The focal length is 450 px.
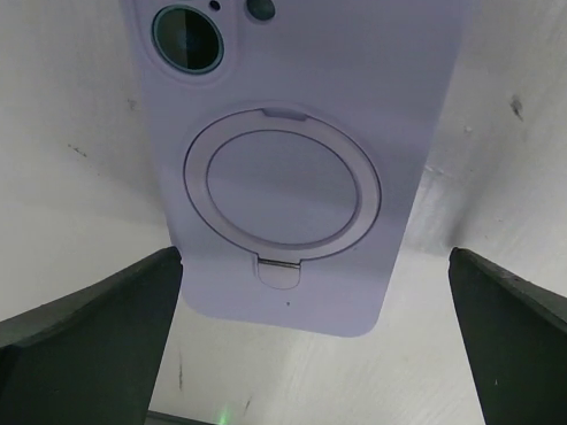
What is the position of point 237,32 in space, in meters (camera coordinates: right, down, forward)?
(-0.010, -0.039, 0.097)

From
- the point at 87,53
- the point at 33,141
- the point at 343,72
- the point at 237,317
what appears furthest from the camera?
the point at 237,317

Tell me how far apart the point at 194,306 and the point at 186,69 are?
9.8cm

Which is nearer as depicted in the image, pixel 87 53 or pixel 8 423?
pixel 8 423

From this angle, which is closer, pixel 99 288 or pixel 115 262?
pixel 99 288

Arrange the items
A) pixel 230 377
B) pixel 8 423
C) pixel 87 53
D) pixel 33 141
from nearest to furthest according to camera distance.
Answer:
pixel 8 423, pixel 87 53, pixel 33 141, pixel 230 377

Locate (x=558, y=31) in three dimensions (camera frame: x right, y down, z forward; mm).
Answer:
(60, -39, 92)

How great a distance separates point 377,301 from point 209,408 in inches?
7.18

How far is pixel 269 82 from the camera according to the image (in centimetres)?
10.4

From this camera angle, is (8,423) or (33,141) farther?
(33,141)

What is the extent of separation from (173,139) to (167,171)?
0.01m

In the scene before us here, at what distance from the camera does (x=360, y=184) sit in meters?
0.12

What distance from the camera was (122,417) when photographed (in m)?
0.11

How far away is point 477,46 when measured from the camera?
0.10 meters

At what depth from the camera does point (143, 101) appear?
11.4 centimetres

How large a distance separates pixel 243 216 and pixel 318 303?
1.86 inches

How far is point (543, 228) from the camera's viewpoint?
0.433ft

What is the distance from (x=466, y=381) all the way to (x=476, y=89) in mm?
157

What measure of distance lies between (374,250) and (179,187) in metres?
0.06

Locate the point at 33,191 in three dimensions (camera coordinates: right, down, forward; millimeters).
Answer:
(-88, -8, 166)

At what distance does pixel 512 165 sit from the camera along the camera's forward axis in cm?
11.9

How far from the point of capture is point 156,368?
0.439 ft

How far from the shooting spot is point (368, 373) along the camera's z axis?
0.22 metres
